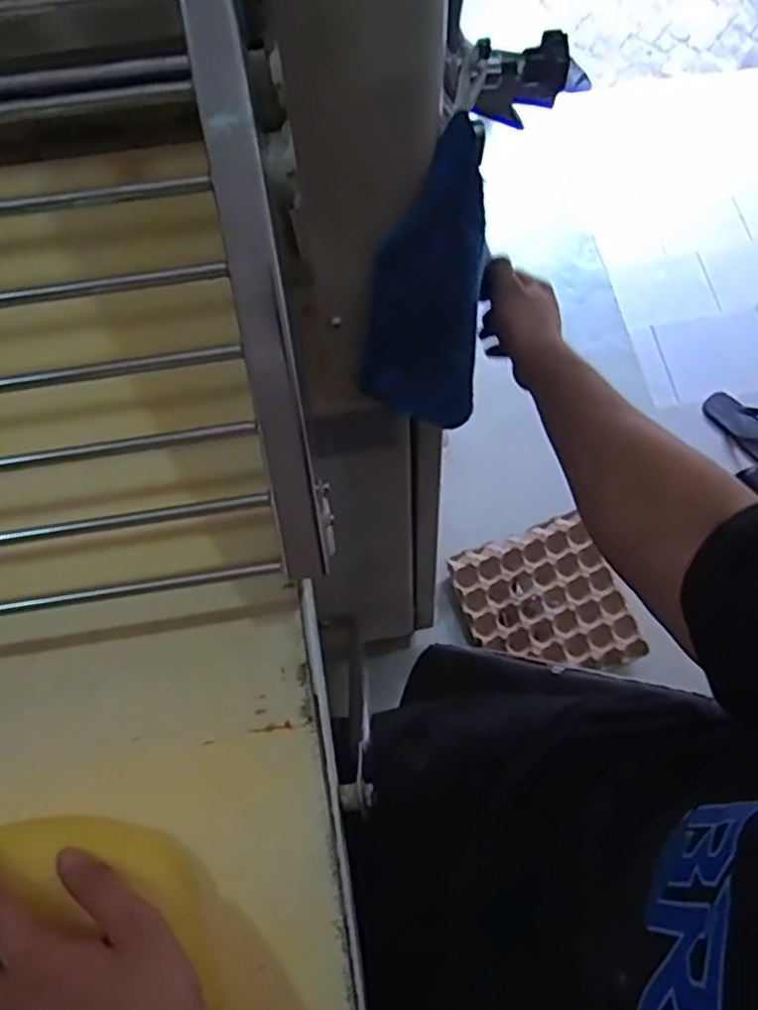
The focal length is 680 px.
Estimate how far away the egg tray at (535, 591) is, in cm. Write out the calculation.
Edges: (468, 635), (615, 579)
Real size ≈ 29.8 cm
Size in the image = √((615 - 468)² + (635 - 579)²) = 157 px
Depth = focal length · real size / size in the image = 680 · 29.8 / 157 = 129.1 cm
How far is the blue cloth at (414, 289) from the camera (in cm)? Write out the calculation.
Edges: (460, 111), (432, 424)
Real size ≈ 25.3 cm
Size in the image = √((460 - 432)² + (424 - 111)²) = 314 px
Depth = focal length · real size / size in the image = 680 · 25.3 / 314 = 54.8 cm
